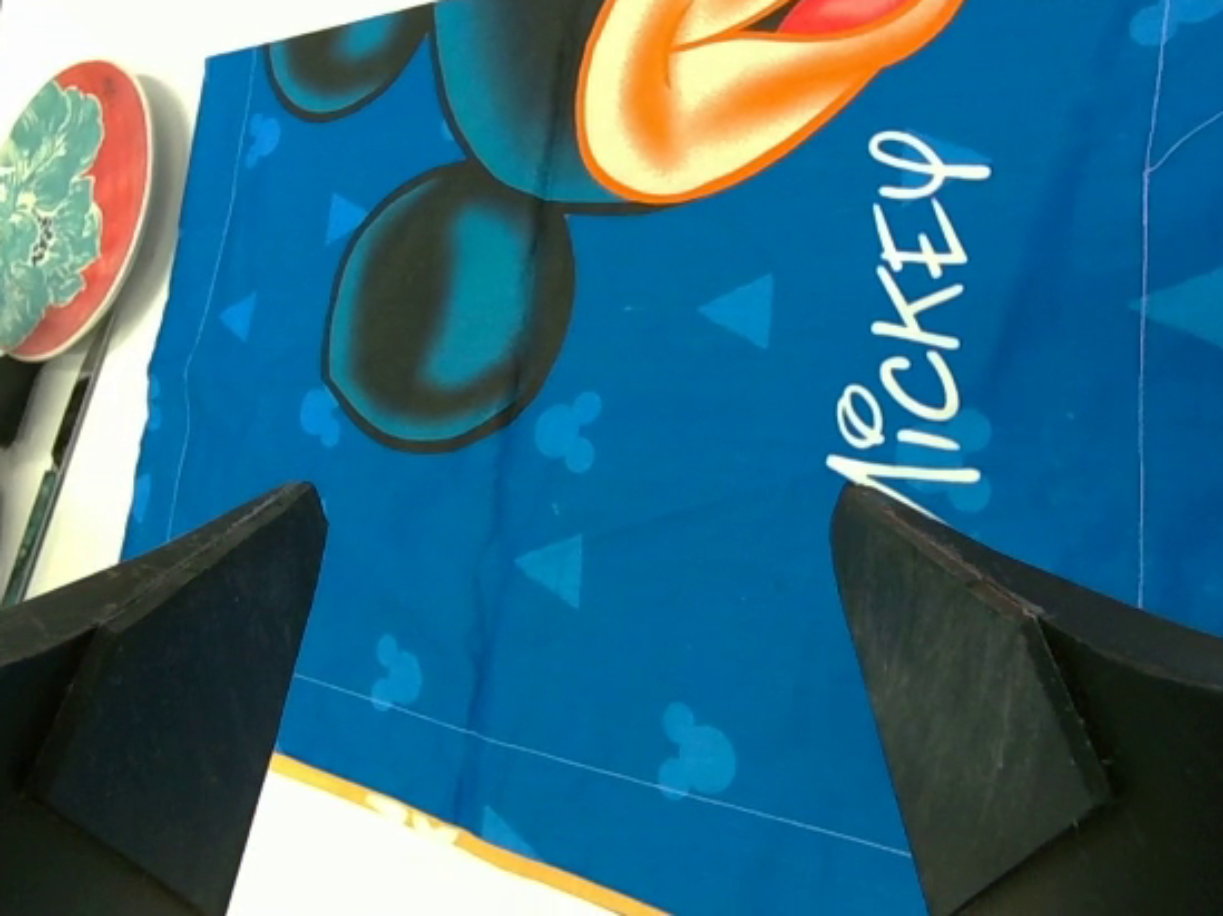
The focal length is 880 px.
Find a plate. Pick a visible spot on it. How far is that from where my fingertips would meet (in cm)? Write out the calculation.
Where the fingertips would meet: at (571, 500), depth ≈ 14.9 cm
Plate: at (67, 197), depth ≈ 62.7 cm
Forward = object depth − fingertip depth = 62.7 − 14.9 = 47.8 cm
Right of the fingertips ≈ -36.3 cm
Down from the fingertips ≈ -15.1 cm
Total distance = √(forward² + right² + down²) = √(47.8² + (-36.3)² + (-15.1)²) = 61.9 cm
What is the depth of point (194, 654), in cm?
10.2
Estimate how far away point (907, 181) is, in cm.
33.4
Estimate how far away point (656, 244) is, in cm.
38.4
